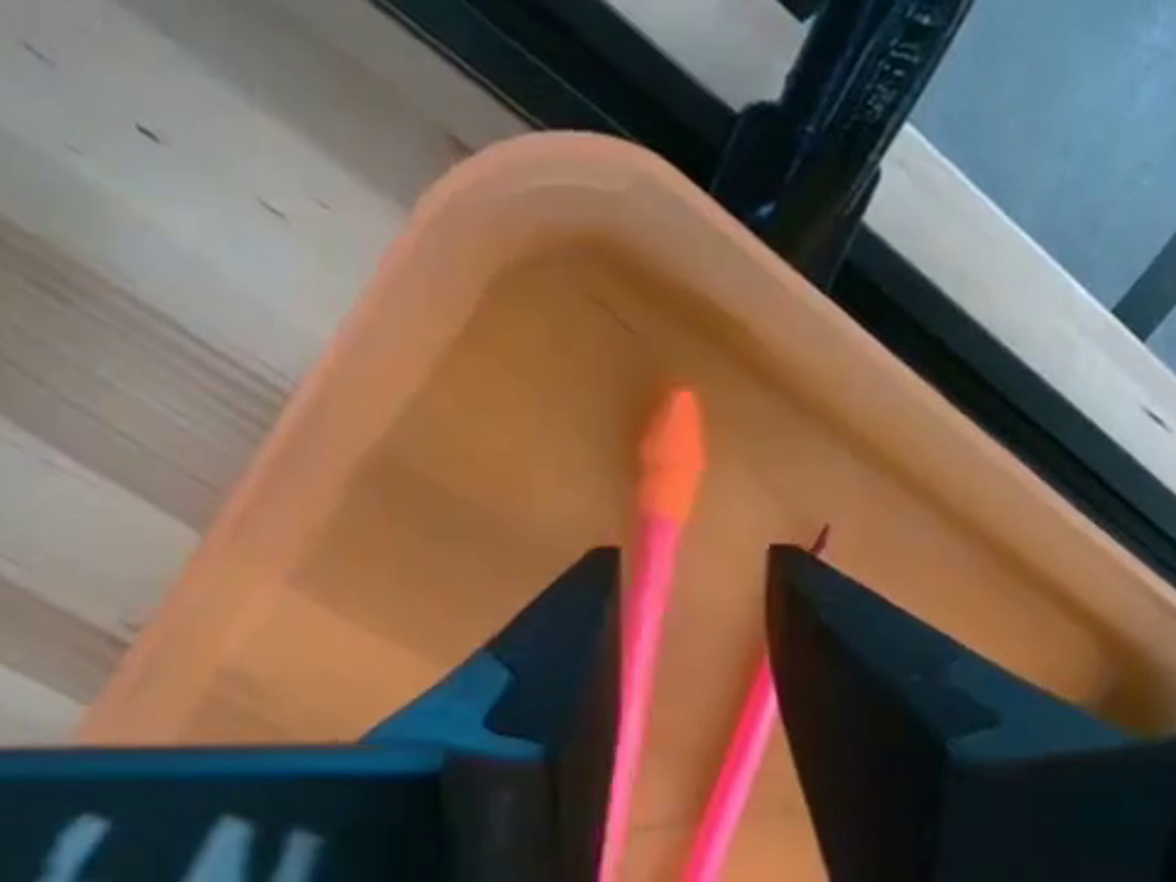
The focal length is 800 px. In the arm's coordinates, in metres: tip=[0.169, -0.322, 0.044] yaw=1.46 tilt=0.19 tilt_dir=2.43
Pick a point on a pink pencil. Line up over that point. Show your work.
Pink pencil: at (755, 723)
Going straight down, the gripper lands at: (658, 493)
Gap right in the image ≈ 0.022 m
Gap up in the image ≈ -0.051 m
Image right, in the arm's axes = (cos(yaw), sin(yaw)) = (cos(1.46), sin(1.46)) = (0.111, 0.994)
Image up, in the arm's axes = (-sin(yaw), cos(yaw)) = (-0.994, 0.111)
Move = gap right · image right + gap up · image up = 0.022 · (0.111, 0.994) + (-0.051) · (-0.994, 0.111) = (0.053, 0.016) m
Goal = tip + move = (0.169, -0.322) + (0.053, 0.016) = (0.222, -0.306) m
Distance to move = √(0.053² + 0.016²) = 0.055 m
Lined up before the move (within 0.02 m)? 0.055 ≥ 0.02, so no
